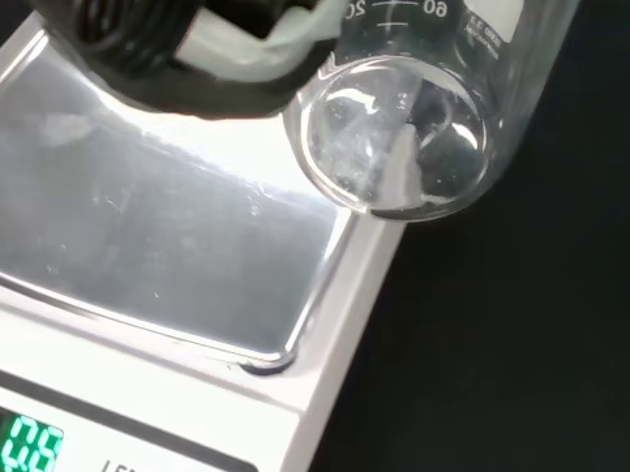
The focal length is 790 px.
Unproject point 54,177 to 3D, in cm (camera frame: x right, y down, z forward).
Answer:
(-10.8, -2.4, 33.4)

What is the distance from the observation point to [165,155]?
34.0cm

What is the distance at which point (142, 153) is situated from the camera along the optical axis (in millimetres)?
341

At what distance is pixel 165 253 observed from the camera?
1.020 feet

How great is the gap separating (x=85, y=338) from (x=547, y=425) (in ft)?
0.631

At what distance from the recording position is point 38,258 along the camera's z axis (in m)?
0.310

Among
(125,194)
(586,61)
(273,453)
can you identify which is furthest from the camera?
(586,61)

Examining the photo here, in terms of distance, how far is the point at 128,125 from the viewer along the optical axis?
350 mm

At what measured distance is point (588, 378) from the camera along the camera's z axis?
13.47 inches

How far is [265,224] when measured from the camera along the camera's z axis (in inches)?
12.50

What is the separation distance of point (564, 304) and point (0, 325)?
238mm

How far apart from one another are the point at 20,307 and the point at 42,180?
0.054 meters

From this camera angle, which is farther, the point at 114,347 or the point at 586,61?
the point at 586,61

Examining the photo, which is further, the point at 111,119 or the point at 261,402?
the point at 111,119

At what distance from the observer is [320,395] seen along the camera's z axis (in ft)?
1.017

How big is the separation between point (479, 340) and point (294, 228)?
0.103m

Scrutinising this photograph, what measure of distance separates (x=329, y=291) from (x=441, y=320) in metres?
0.071

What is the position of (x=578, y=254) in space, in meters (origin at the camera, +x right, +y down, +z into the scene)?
(0.122, 0.009, 0.369)

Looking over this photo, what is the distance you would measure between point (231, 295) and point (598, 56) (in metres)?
0.243

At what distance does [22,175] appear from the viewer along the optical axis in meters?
0.336

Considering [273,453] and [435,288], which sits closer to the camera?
[273,453]

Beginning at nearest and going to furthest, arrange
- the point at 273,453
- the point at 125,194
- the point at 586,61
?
the point at 273,453 < the point at 125,194 < the point at 586,61

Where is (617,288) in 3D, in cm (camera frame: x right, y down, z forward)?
(13.7, 2.4, 36.0)
